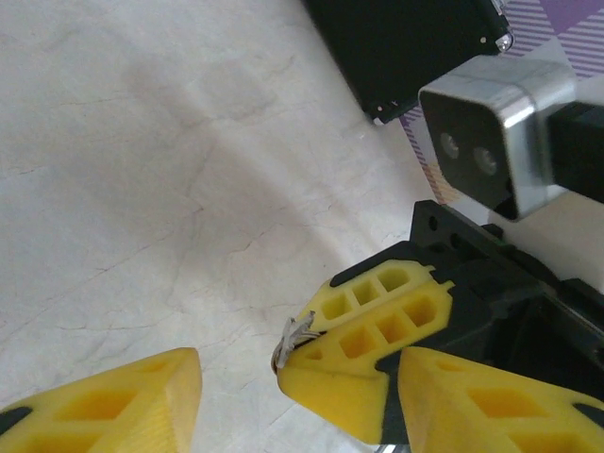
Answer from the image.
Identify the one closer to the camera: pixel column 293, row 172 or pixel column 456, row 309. I'd say pixel column 456, row 309.
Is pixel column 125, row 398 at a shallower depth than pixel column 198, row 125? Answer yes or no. Yes
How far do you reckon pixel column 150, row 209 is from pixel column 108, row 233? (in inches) 1.5 inches
